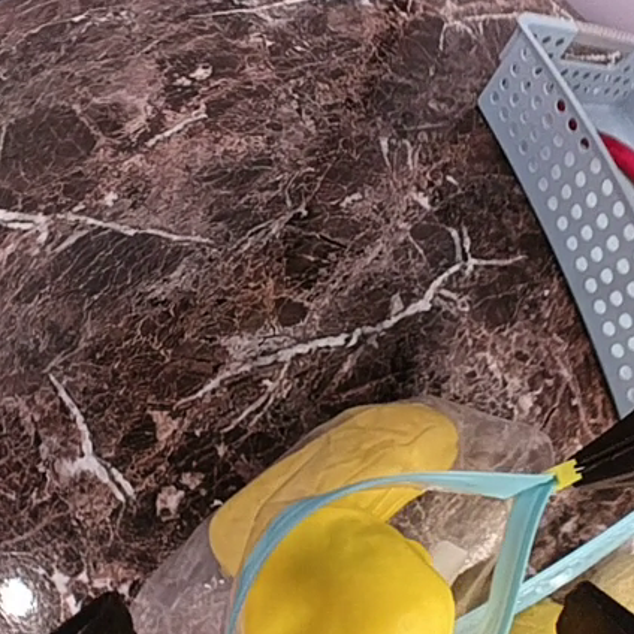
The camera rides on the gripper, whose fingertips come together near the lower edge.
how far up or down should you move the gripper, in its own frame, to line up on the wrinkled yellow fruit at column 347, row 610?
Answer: 2.8 centimetres down.
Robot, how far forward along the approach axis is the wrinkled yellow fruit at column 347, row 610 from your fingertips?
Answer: Roughly 2.4 centimetres.
